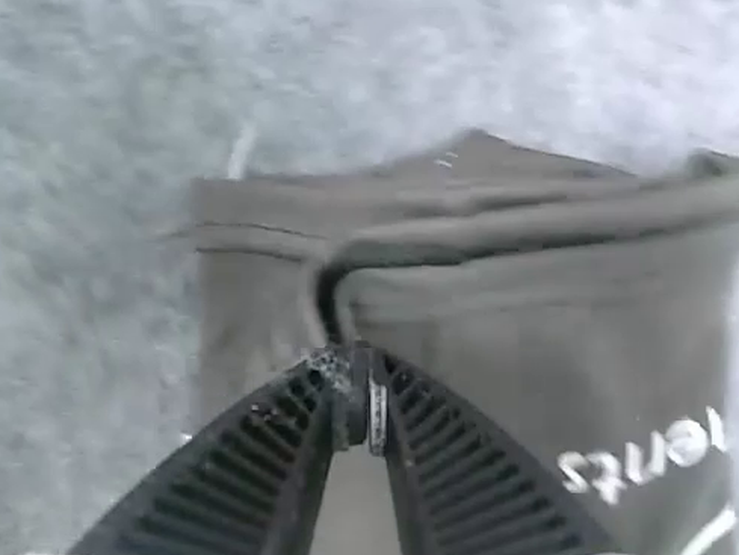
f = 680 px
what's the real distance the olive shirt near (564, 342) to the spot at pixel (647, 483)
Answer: ~4.5 centimetres.
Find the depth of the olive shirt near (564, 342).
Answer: ~17.4 centimetres.
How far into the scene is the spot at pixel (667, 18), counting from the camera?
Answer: ~17.8 centimetres.
